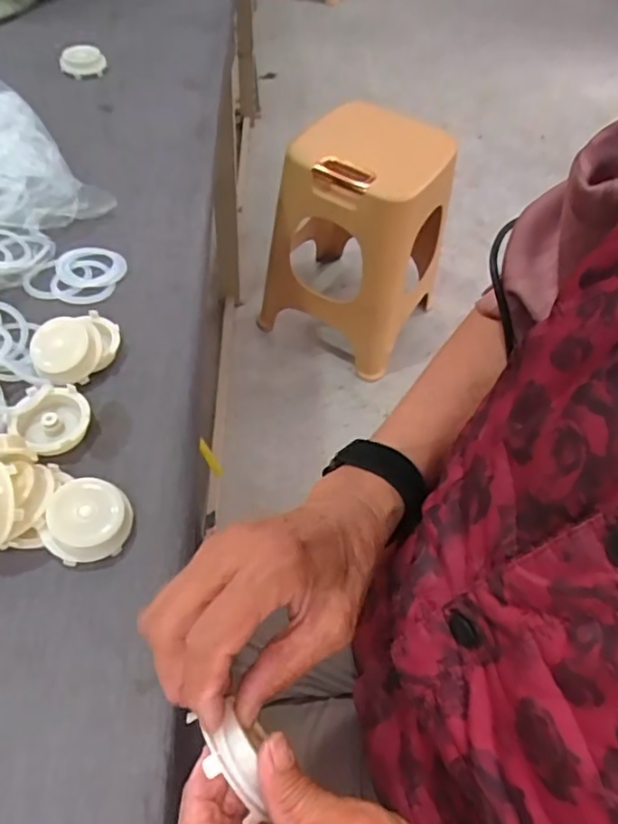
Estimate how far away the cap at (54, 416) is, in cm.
44.9
